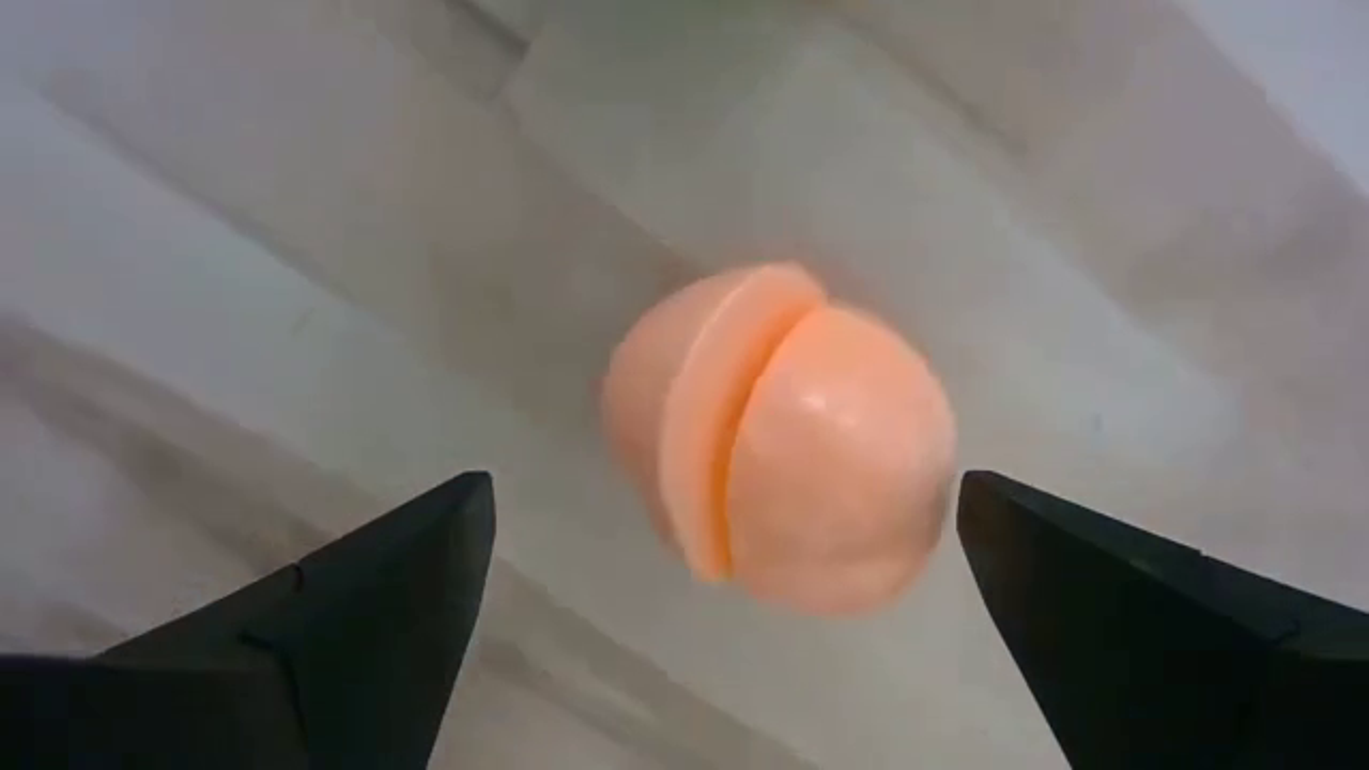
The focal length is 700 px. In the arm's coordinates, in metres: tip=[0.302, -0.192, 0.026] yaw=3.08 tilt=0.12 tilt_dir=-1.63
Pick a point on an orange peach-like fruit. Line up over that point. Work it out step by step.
Orange peach-like fruit: at (781, 437)
Where the gripper would land: (748, 501)
Offset right in the picture: about 0.004 m
Offset up in the picture: about 0.013 m
Picture right, in the arm's axes = (cos(yaw), sin(yaw)) = (cos(3.08), sin(3.08)) = (-0.998, 0.062)
Picture up, in the arm's axes = (-sin(yaw), cos(yaw)) = (-0.062, -0.998)
Move = offset right * picture right + offset up * picture up = 0.004 * (-0.998, 0.062) + 0.013 * (-0.062, -0.998) = (-0.005, -0.013) m
Goal = tip + move = (0.302, -0.192) + (-0.005, -0.013) = (0.297, -0.205) m
Distance to move = sqrt((-0.005)^2 + (-0.013)^2) = 0.014 m
Lined up already (within 0.02 m)? 0.014 < 0.02, so yes
